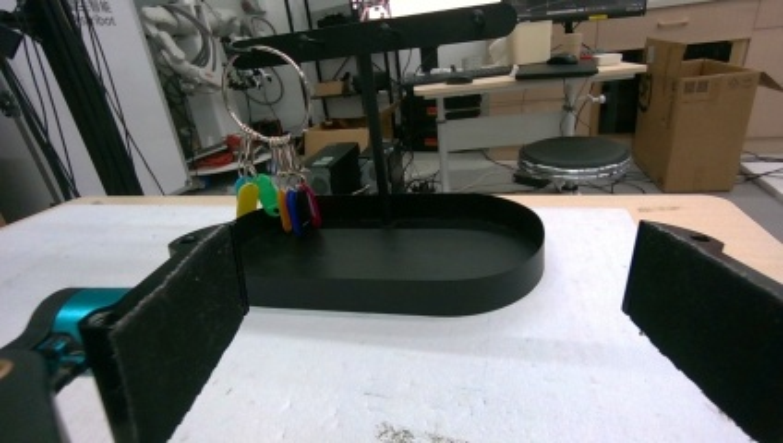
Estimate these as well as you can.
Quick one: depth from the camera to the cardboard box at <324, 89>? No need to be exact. approx. 127 inches
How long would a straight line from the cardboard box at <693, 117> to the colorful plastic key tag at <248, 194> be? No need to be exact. approx. 78 inches
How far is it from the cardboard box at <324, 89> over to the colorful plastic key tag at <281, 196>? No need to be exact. approx. 119 inches
